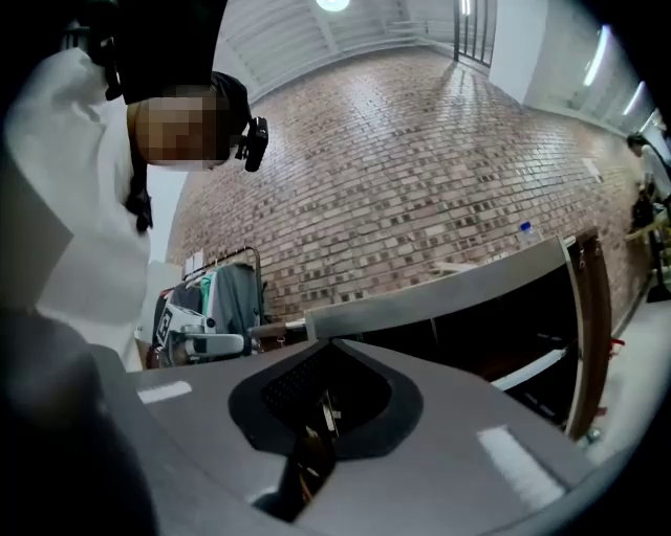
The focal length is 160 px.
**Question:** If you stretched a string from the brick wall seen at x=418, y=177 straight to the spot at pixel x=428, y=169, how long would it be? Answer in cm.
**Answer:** That's roughly 9.7 cm.

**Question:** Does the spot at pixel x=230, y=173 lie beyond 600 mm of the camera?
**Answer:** yes

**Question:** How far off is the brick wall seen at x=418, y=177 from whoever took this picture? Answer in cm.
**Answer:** Approximately 83.5 cm.

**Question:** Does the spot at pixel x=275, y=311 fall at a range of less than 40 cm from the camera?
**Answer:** no

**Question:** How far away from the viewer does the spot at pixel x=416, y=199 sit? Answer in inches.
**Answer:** I'd estimate 32.2 in.

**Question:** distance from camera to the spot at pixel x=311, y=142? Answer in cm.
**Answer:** About 119.6 cm from the camera.

